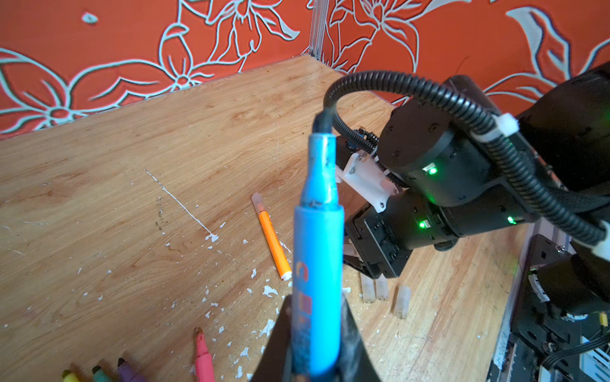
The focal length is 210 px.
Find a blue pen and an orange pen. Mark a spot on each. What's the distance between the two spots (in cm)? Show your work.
Blue pen: at (318, 212), depth ≈ 5.9 cm
Orange pen: at (282, 264), depth ≈ 28.2 cm
Gap across the image ≈ 10.0 cm
Depth gap = 28.2 − 5.9 = 22.3 cm
Total distance = √(gap across the image² + depth gap²) = √(10.0² + 22.3²) = 24.4 cm
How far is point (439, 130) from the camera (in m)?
0.128
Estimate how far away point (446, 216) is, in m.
0.182
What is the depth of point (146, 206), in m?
0.319
